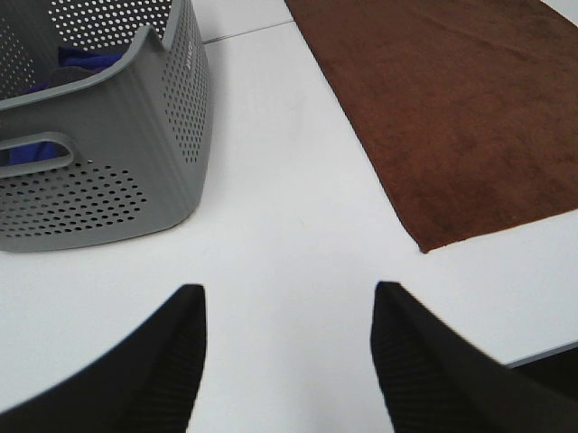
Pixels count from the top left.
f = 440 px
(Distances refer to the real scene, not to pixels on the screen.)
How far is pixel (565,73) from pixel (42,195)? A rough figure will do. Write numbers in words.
fifty-eight centimetres

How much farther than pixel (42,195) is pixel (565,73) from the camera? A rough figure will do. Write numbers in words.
fourteen centimetres

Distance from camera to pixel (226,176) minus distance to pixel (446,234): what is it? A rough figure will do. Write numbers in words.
nine centimetres

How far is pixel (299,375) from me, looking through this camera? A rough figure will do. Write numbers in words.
thirty-five centimetres

